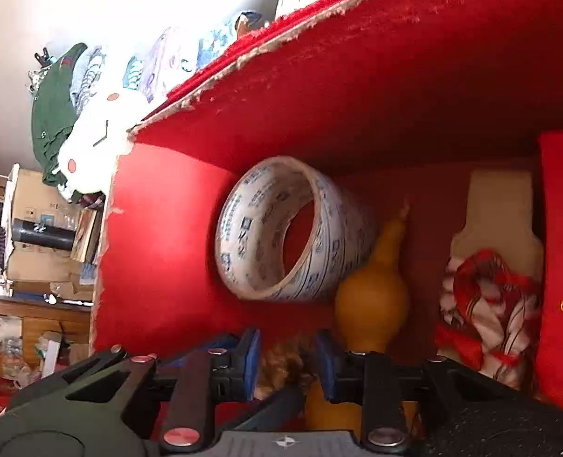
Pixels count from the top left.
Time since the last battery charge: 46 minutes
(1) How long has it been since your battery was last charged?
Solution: It has been 46 minutes since the last charge.
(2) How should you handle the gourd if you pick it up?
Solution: Grip it gently around its rounded body and avoid pulling on the thin stem.
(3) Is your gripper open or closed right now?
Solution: Your gripper is open, with a gap between its fingertips.
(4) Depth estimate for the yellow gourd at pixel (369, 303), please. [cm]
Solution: 16.3 centimeters
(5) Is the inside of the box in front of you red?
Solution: Yes, it is red.
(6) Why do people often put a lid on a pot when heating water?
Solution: A lid keeps the heat in, so the water boils sooner.
